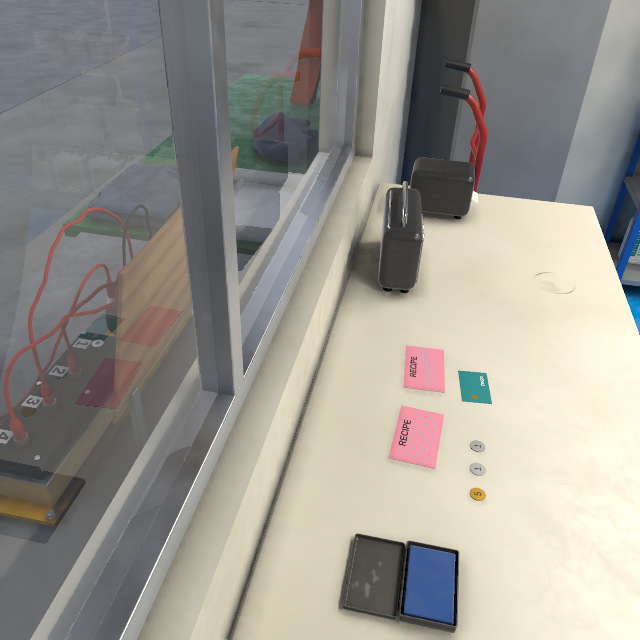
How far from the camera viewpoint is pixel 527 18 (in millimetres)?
2214

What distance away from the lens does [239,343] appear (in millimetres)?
801

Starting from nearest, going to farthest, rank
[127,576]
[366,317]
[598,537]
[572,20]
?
1. [127,576]
2. [598,537]
3. [366,317]
4. [572,20]

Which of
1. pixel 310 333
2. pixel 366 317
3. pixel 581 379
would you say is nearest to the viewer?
pixel 310 333

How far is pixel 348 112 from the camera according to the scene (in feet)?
5.087

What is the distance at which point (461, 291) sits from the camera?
4.586 feet

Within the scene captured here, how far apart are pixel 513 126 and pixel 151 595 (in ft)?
7.574

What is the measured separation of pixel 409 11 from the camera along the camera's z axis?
217.9 cm

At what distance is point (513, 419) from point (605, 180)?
8.213ft

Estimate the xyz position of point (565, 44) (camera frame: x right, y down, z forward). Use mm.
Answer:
(902, -1012, 2236)

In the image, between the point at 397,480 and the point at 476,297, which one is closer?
the point at 397,480

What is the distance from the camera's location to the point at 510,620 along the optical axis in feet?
2.543

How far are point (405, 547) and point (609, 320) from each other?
761 mm

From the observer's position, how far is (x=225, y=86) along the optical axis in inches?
24.05

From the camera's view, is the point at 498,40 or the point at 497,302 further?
the point at 498,40

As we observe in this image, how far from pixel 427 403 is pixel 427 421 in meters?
0.048

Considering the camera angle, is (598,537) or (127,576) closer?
(127,576)

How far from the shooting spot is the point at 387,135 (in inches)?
79.82

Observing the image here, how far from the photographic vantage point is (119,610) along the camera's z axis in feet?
1.889

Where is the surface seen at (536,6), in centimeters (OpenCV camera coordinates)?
(77.7, -112.6, 218.7)

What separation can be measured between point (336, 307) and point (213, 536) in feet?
2.413

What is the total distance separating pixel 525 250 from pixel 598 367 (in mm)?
462

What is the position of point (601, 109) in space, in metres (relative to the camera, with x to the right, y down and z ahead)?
(1.356, -1.014, 2.934)
